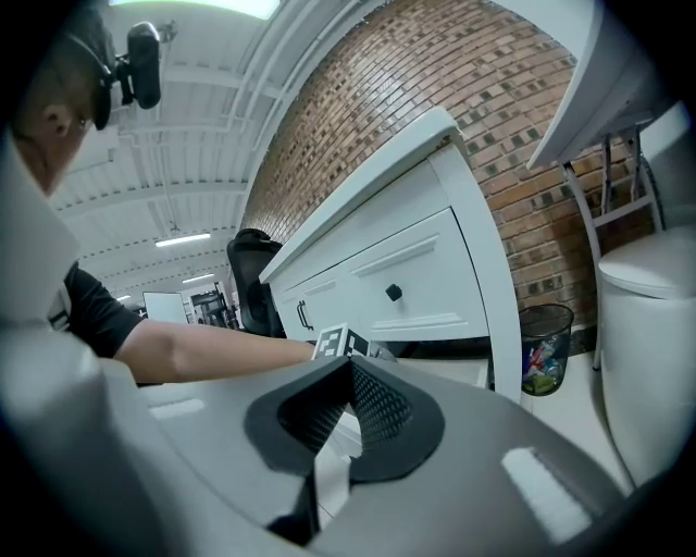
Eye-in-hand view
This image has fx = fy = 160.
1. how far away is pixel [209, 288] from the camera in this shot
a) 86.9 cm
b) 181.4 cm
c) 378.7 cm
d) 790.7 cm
c) 378.7 cm
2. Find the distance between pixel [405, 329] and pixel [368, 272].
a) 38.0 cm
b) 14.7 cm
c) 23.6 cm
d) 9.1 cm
b) 14.7 cm
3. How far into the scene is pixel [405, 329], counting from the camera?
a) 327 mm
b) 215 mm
a) 327 mm
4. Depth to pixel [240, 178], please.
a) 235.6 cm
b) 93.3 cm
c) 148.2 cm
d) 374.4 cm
a) 235.6 cm
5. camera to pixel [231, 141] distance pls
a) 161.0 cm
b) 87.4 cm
a) 161.0 cm
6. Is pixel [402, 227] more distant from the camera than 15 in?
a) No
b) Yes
a) No
